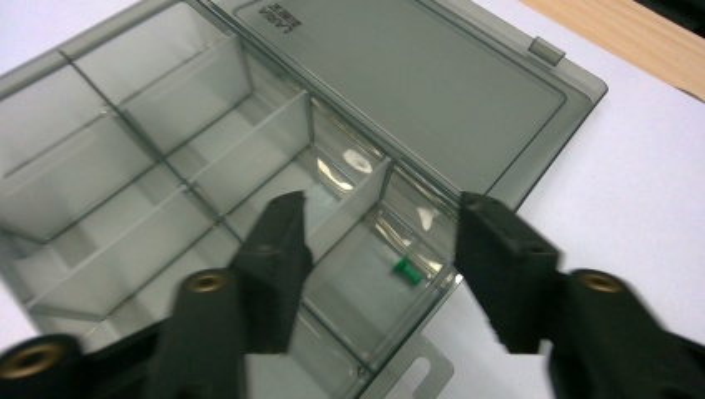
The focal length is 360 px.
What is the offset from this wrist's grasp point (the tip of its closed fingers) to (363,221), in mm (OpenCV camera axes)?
(-3, 5, 64)

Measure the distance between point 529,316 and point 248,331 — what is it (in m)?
0.057

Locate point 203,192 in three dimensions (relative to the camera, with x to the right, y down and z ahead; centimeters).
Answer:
(-5.9, -0.3, 14.3)

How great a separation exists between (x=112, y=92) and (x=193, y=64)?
61 mm

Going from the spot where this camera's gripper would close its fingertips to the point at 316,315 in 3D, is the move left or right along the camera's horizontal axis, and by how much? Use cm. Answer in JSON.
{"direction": "left", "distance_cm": 2.4}

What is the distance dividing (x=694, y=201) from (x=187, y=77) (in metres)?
0.263

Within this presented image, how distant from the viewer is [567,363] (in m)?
0.063

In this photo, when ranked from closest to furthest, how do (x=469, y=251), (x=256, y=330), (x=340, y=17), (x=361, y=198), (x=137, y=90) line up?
(x=256, y=330), (x=469, y=251), (x=361, y=198), (x=137, y=90), (x=340, y=17)

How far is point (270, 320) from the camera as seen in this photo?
0.071 meters

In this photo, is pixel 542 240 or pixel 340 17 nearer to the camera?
pixel 542 240

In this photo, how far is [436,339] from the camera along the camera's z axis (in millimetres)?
157

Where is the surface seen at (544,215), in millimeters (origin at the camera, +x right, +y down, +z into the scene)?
(98, 8, 183)

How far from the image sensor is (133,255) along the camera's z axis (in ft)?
0.459

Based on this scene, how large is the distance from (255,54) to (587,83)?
0.612ft

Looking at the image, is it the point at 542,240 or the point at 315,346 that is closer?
the point at 542,240

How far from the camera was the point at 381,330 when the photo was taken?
6.17 inches

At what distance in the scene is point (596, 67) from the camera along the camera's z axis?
22.4cm

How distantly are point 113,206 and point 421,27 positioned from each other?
20.3cm

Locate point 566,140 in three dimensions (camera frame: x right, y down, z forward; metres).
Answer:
(0.117, -0.032, 0.197)

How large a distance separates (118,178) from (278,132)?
0.270ft

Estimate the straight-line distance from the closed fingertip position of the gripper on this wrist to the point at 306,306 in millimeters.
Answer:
69

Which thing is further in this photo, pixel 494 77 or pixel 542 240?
pixel 494 77

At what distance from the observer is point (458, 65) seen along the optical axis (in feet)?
0.711

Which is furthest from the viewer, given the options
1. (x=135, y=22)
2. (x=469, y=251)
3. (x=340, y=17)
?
(x=340, y=17)

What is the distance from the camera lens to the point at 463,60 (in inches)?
8.59

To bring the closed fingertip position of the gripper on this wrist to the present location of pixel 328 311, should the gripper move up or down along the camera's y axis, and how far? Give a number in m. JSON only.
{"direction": "down", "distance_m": 0.043}

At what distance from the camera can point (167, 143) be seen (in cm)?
18.1
